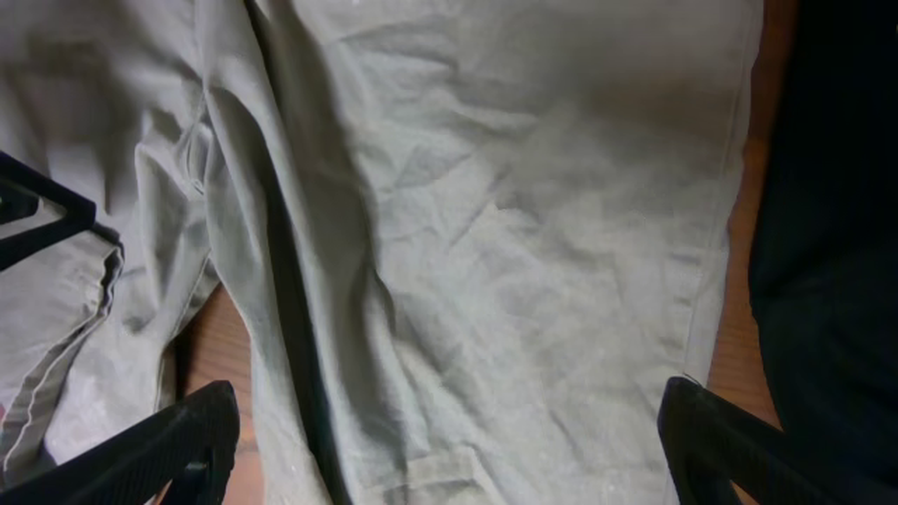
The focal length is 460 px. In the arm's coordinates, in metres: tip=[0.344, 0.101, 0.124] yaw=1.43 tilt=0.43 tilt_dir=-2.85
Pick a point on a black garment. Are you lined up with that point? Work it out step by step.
Black garment: at (824, 254)
Spot straight below the gripper: (496, 311)
Error right in the picture ≈ 0.140 m
Error up in the picture ≈ 0.031 m
Picture right, in the arm's axes = (cos(yaw), sin(yaw)) = (cos(1.43), sin(1.43)) = (0.140, 0.990)
Picture up, in the arm's axes = (-sin(yaw), cos(yaw)) = (-0.990, 0.140)
Move = error right * picture right + error up * picture up = 0.140 * (0.140, 0.990) + 0.031 * (-0.990, 0.140) = (-0.011, 0.143) m
New position = tip + move = (0.344, 0.101) + (-0.011, 0.143) = (0.333, 0.244) m
Length of the move = sqrt((-0.011)^2 + 0.143^2) = 0.143 m
Lined up (within 0.02 m)? 0.143 >= 0.02, so no
